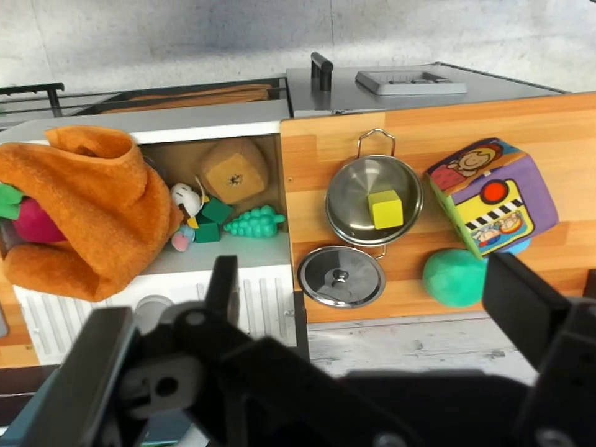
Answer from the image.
For this image, determine the depth of the yellow cube at (386, 209).
Options: 224 millimeters | 106 millimeters | 51 millimeters | 470 millimeters
Answer:
470 millimeters
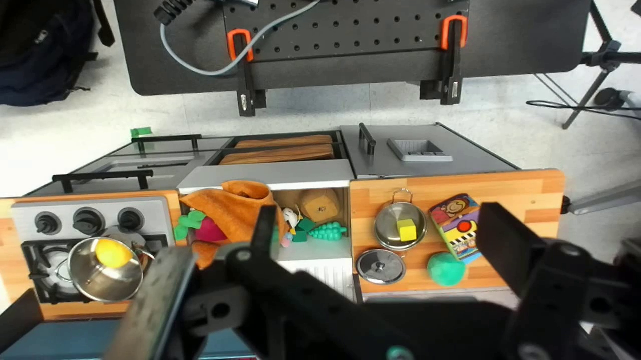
For this image, determine the depth of the light-brown wooden counter at (531, 200).
Options: 1524 millimeters | 694 millimeters | 316 millimeters
Answer:
694 millimeters
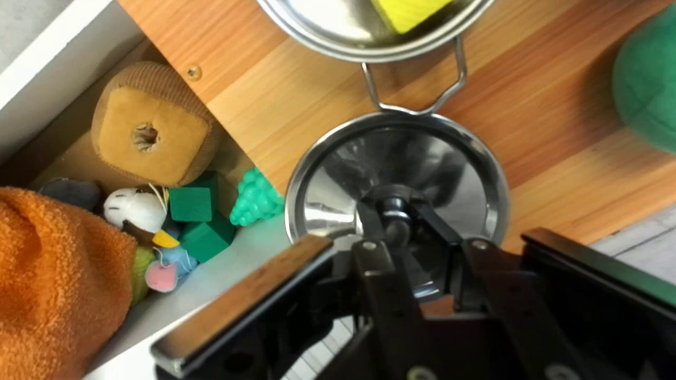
For this image, determine the depth of point (88, 349).
Options: 245 millimeters | 527 millimeters
Answer:
245 millimeters
